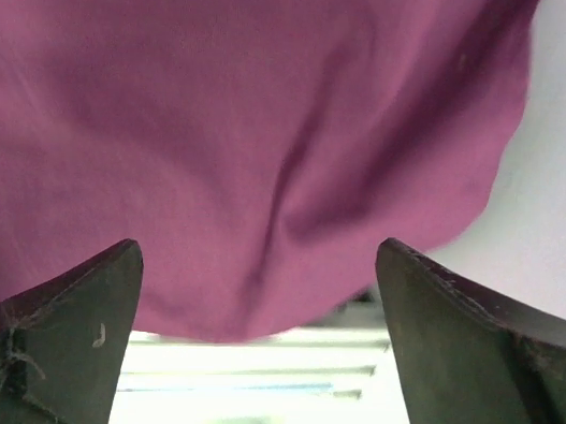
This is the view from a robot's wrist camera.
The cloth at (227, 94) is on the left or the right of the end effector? left
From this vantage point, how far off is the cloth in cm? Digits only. 23.5
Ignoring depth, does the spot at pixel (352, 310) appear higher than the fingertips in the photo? no
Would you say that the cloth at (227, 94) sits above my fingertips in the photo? yes
